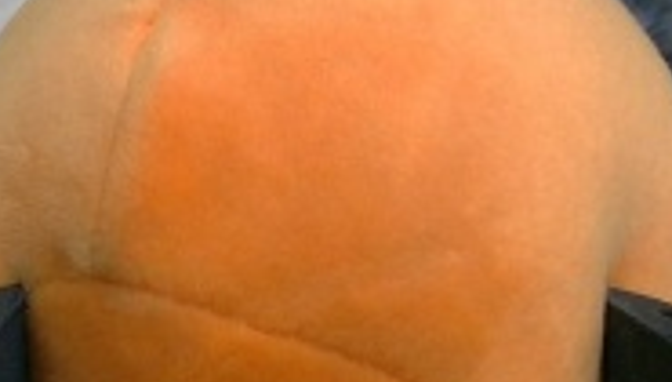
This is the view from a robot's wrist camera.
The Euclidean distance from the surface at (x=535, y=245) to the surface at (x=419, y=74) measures 0.021 metres.
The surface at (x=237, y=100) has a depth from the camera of 0.081 metres.
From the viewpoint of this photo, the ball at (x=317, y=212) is 0.079 metres away.
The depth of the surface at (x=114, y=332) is 0.080 metres.
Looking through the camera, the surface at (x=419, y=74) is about 0.083 metres away.
